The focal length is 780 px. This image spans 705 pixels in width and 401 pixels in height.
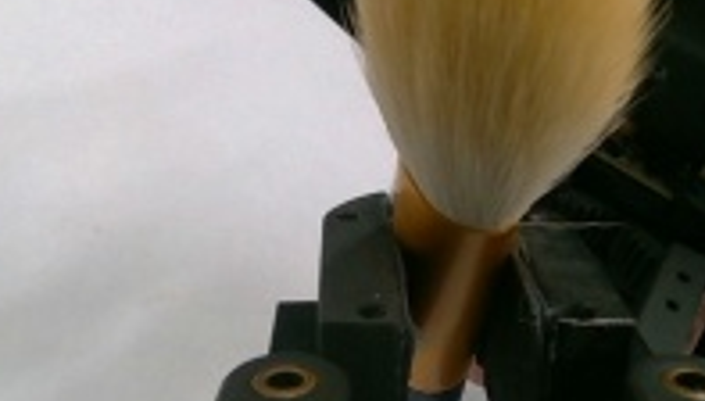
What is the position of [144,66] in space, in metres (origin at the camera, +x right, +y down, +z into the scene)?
(-0.096, -0.062, 0.368)

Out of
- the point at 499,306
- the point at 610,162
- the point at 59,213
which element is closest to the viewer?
the point at 499,306

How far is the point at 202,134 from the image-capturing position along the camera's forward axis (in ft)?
1.175

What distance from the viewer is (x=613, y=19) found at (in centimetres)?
7.6

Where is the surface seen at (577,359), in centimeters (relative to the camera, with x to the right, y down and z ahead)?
(2.4, 1.7, 8.0)

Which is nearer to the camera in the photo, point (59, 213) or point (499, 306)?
point (499, 306)

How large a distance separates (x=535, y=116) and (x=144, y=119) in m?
0.283

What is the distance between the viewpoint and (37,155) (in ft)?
0.933

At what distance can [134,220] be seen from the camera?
0.961 feet

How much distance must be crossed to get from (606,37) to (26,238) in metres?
0.224

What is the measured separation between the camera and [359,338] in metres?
0.081

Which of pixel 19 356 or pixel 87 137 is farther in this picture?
pixel 87 137

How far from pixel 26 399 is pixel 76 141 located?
4.69 inches

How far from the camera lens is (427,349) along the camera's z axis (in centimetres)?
11.4

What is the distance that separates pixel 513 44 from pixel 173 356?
209 millimetres

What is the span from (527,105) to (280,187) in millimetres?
294

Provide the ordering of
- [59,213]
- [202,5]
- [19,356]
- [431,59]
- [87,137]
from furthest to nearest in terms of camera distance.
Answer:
[202,5], [87,137], [59,213], [19,356], [431,59]

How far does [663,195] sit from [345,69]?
339mm

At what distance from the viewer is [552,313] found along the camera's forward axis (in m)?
0.081

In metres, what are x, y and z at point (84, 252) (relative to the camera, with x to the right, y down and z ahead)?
(-0.092, 0.018, 0.266)

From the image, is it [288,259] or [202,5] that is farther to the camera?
[202,5]

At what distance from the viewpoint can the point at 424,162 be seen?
0.085 m

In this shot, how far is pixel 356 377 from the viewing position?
0.267 feet
